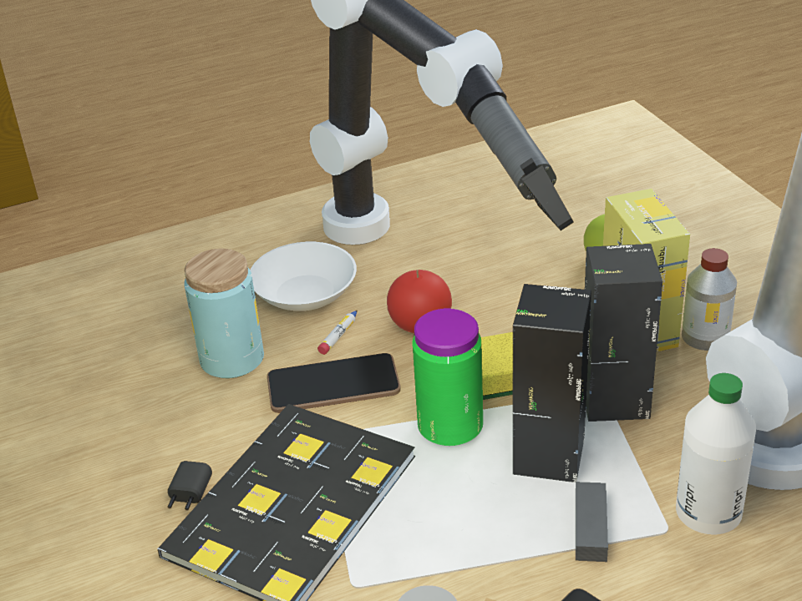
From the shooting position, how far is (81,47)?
4.19 metres

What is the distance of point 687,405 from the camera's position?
1374 mm

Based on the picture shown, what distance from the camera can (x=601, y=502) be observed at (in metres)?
1.23

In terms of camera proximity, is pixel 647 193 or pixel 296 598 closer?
pixel 296 598

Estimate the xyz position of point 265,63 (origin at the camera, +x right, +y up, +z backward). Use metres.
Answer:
(-0.447, 0.779, -4.009)

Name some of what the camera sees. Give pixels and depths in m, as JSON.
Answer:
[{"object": "marker", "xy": [337, 333], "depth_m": 1.495}, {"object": "jar", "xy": [223, 313], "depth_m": 1.391}]

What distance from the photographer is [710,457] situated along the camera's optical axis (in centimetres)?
116.0

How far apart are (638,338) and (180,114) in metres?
2.71

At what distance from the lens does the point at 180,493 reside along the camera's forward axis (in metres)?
1.28

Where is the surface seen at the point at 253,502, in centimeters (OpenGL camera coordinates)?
(-15.3, -21.0, -126.6)

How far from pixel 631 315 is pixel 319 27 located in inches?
123.96

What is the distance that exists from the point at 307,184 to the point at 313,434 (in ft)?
6.86

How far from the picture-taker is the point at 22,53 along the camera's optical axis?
417.8 centimetres

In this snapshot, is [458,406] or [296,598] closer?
[296,598]

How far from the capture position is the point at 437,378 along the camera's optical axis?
4.183ft

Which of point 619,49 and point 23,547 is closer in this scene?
point 23,547

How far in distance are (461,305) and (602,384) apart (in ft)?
0.91

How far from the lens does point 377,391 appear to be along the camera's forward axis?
1410mm
